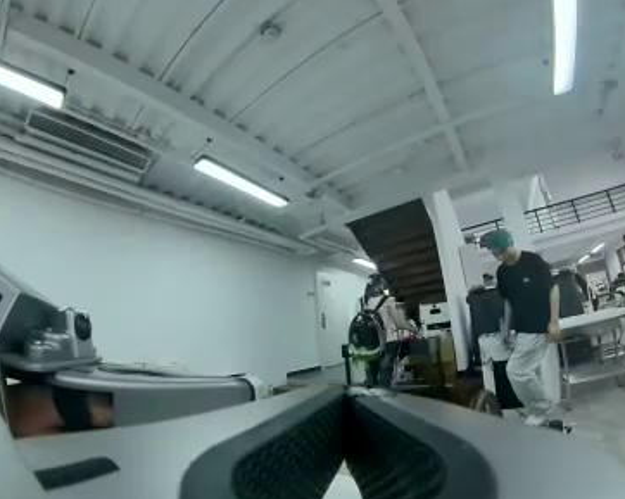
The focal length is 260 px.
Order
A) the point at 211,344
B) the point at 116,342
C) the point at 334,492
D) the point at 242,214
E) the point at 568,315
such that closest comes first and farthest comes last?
1. the point at 334,492
2. the point at 568,315
3. the point at 116,342
4. the point at 211,344
5. the point at 242,214

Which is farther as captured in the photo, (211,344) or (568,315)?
(211,344)

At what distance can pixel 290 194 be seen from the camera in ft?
11.361

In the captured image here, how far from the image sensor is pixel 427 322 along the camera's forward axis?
133.91 inches

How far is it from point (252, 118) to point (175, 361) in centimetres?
276.8

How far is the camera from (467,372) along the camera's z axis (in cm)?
244.2

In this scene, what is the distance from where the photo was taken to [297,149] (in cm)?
265.8

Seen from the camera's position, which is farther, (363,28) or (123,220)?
(123,220)

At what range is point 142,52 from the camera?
1.476 metres

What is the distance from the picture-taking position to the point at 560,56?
1033 mm

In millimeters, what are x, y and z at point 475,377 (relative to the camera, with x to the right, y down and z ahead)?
(1732, 1400, 2315)

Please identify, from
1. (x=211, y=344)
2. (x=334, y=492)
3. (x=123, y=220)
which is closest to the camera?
(x=334, y=492)

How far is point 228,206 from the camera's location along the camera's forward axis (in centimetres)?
366.9

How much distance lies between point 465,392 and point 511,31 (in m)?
3.272

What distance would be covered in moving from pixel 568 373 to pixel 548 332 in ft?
3.306

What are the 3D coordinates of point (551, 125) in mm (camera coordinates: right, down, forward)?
(2620, -1430, 2042)

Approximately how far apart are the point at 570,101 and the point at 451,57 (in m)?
1.524

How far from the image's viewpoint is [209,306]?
3.364 meters

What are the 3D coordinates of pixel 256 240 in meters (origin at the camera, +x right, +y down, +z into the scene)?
(-0.890, -0.137, 4.134)

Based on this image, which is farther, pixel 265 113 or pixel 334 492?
pixel 265 113

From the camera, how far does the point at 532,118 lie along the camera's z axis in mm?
2010

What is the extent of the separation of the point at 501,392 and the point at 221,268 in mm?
3573

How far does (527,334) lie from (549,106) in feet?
7.554
